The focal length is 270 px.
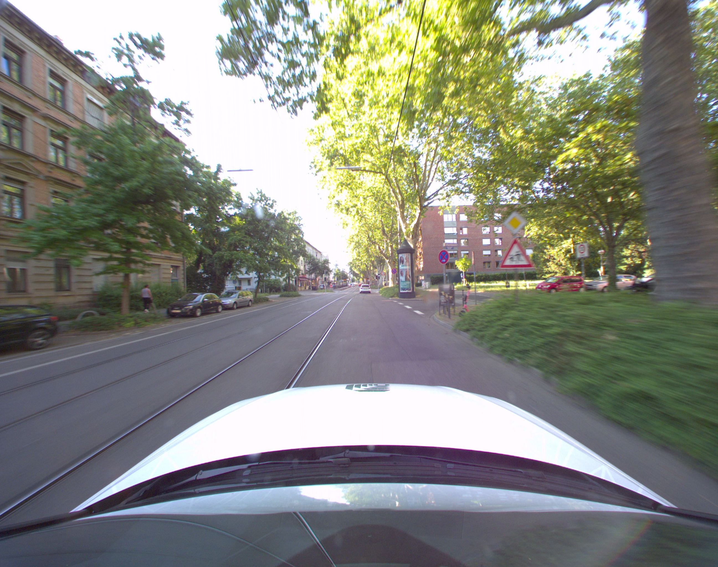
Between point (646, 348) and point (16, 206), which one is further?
point (16, 206)

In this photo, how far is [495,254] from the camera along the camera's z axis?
69.6 metres

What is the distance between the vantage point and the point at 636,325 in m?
3.70

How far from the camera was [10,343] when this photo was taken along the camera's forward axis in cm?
768

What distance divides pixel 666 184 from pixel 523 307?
9.40ft

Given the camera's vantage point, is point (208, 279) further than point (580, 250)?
Yes

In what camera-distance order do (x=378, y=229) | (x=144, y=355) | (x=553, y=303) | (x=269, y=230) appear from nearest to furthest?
(x=553, y=303) < (x=144, y=355) < (x=269, y=230) < (x=378, y=229)

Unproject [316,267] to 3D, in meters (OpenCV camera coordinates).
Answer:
(-13.01, -3.98, 73.97)

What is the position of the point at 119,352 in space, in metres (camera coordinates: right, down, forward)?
(-6.15, 1.76, 6.76)

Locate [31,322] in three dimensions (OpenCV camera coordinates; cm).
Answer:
(-1001, 121, 808)

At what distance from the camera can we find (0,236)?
12342 millimetres

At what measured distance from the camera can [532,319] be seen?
4725 mm

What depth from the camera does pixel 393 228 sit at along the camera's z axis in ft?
161

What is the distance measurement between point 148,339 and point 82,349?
4.85 ft

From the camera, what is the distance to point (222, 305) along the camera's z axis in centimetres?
1918

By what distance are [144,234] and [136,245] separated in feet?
3.89

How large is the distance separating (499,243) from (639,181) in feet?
238

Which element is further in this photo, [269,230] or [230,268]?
[230,268]

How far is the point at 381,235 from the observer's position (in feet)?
141

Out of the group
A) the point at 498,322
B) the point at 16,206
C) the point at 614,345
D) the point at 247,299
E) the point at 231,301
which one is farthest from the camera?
the point at 247,299

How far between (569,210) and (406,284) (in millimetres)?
12931

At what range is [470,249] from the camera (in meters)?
69.5

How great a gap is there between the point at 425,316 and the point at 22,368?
450 inches
